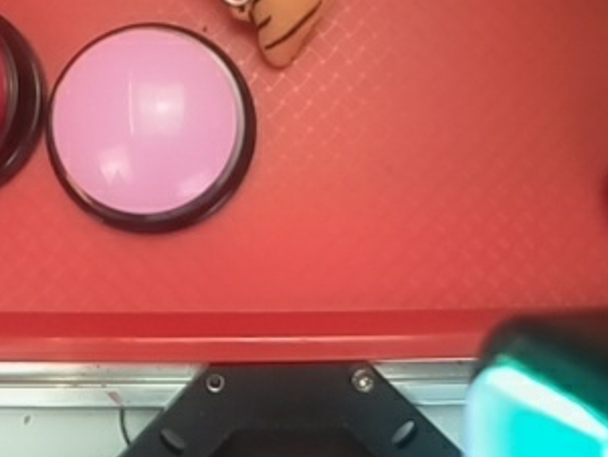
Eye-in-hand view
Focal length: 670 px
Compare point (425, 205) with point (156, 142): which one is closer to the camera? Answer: Point (156, 142).
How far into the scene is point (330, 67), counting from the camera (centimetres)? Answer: About 29.2 centimetres.
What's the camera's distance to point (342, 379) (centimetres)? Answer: About 27.7 centimetres.
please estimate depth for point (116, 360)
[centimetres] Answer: About 27.1 centimetres.
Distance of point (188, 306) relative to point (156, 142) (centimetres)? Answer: About 7.6 centimetres.
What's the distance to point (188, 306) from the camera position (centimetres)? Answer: About 28.5 centimetres.
